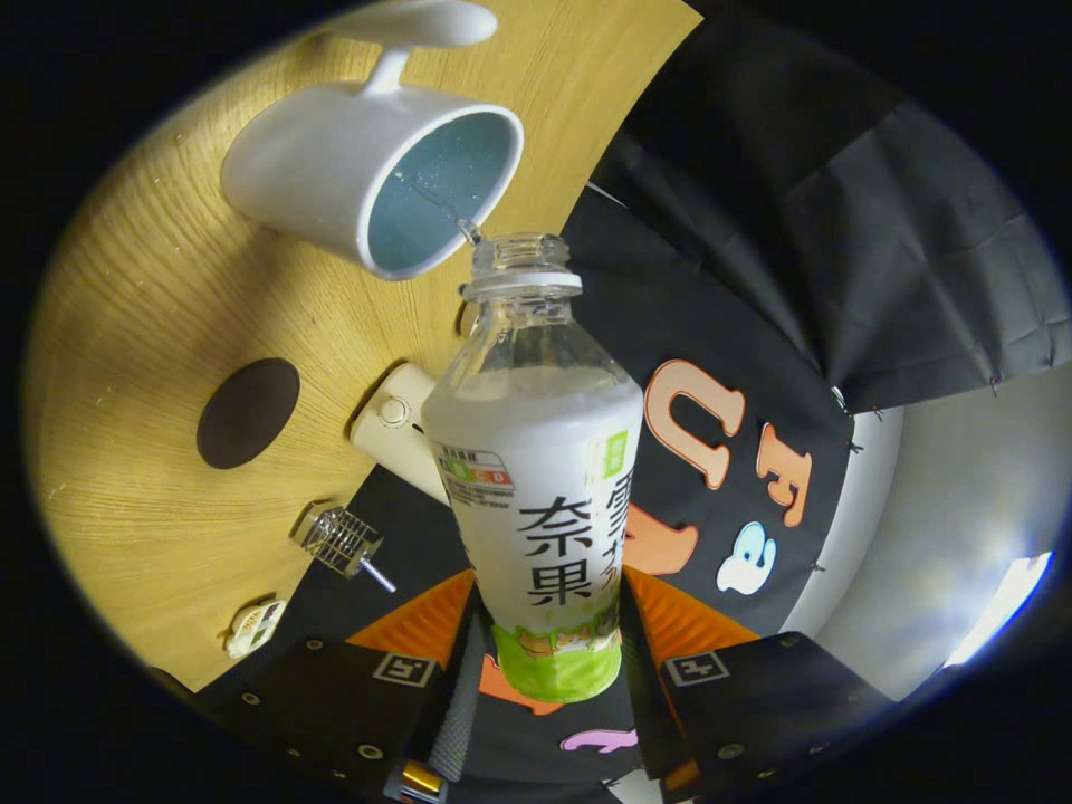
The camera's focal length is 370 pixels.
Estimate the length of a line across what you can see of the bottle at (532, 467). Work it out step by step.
Actual size ≈ 4.7 cm
Edge pixels: (434, 459), (630, 475)
Size in the image = √((630 − 434)² + (475 − 459)²) = 197 px
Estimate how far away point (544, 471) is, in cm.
7.6
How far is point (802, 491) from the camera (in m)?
0.963
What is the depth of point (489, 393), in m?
0.076
